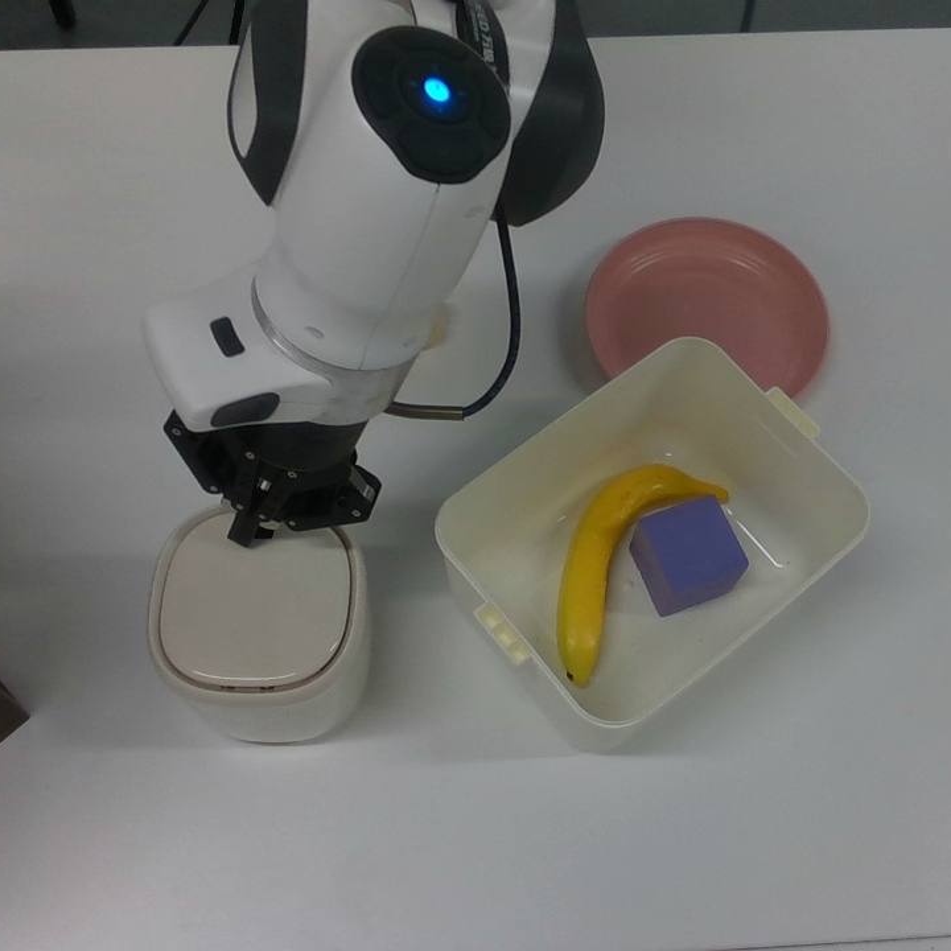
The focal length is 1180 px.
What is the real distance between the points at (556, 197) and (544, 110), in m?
0.046
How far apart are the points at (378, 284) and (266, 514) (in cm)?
24.6
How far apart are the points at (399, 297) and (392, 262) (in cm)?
2.2
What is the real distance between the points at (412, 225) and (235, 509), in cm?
28.9
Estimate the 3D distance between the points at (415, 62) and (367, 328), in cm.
11.5
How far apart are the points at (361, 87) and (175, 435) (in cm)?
27.3
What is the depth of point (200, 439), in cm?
66.0
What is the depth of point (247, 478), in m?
0.663
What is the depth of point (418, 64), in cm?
46.1
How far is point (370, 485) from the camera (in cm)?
68.1
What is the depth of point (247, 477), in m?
0.663
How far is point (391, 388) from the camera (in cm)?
56.9
